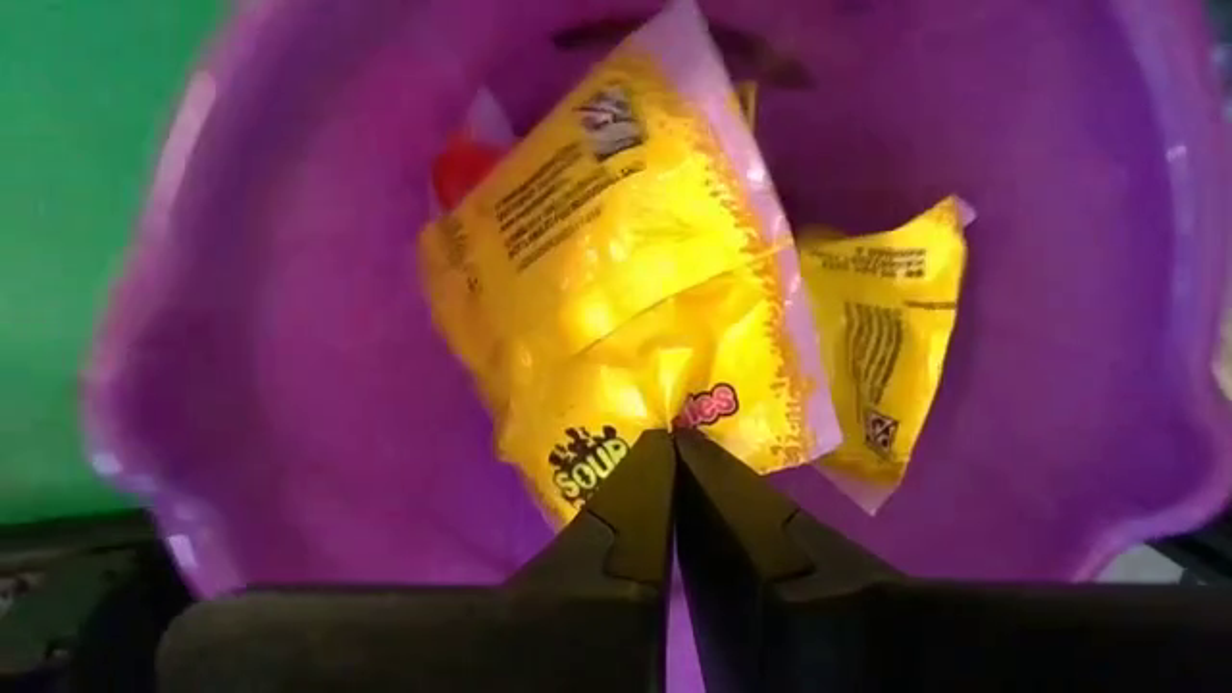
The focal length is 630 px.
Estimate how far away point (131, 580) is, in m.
0.19
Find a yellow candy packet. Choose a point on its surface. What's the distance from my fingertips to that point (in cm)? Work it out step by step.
Where the fingertips would meet: at (678, 460), depth ~ 11.0 cm
Yellow candy packet: at (609, 260), depth ~ 11.0 cm
Ahead = object depth - fingertip depth = 11.0 - 11.0 = 0.0 cm
Right of the fingertips ~ -1.2 cm
Down from the fingertips ~ -3.5 cm
Distance = sqrt(ahead**2 + right**2 + down**2) = sqrt(0.0**2 + (-1.2)**2 + (-3.5)**2) = 3.7 cm
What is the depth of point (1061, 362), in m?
0.12
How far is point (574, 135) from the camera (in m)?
0.11
